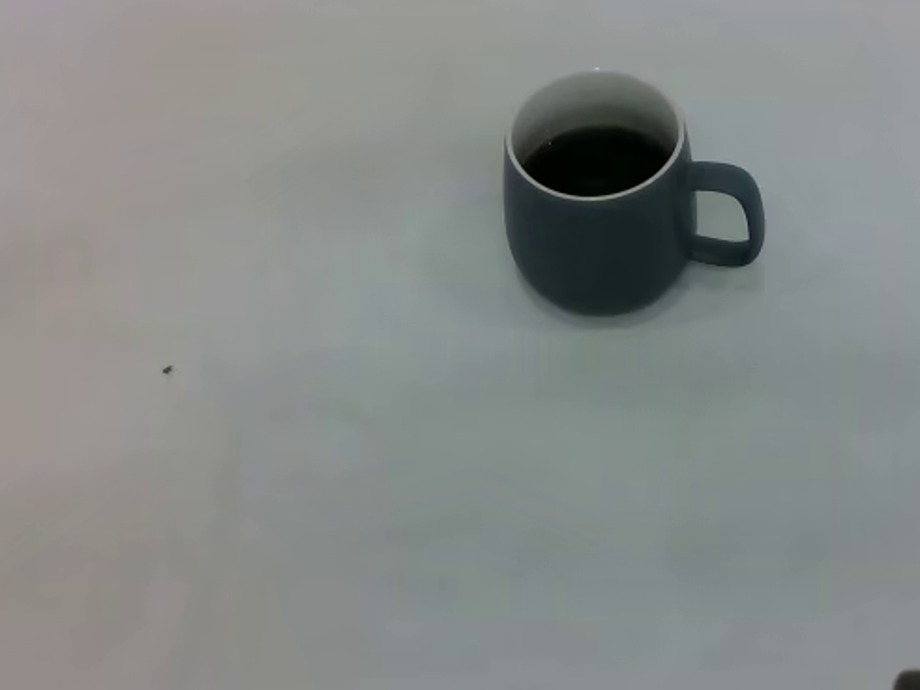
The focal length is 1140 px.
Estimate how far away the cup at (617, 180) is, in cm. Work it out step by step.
True size ~ 11.1 cm
Edges: (574, 75), (664, 291)
Size in pixels = sqrt((664 - 574)**2 + (291 - 75)**2) = 234 px
Distance = focal length * true size / size in pixels = 1140 * 11.1 / 234 = 54.1 cm
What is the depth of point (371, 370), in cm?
55.9
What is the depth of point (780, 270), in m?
0.584
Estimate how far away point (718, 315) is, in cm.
57.1
